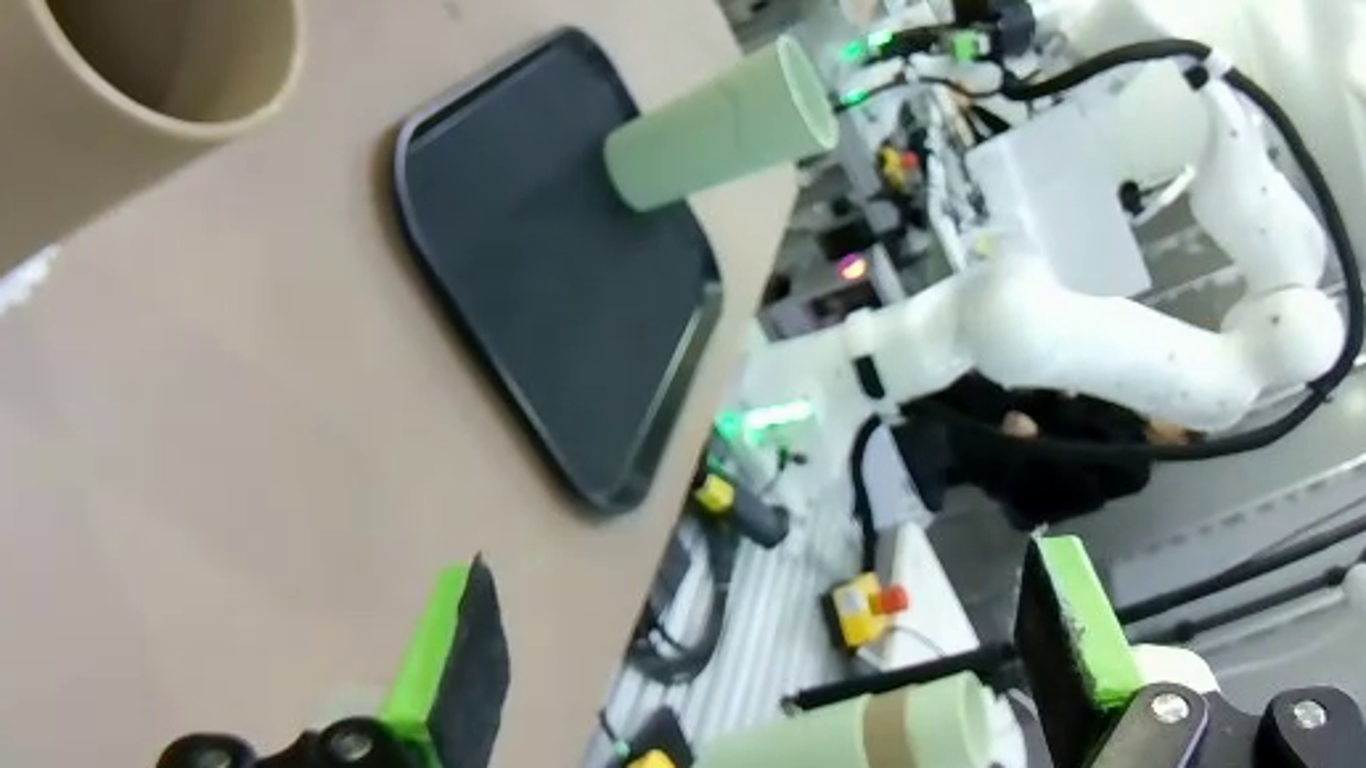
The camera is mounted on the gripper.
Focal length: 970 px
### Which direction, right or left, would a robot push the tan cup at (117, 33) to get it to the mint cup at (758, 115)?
right

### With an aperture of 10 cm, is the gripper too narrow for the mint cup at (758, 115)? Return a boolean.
false

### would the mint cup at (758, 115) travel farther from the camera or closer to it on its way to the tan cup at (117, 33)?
closer

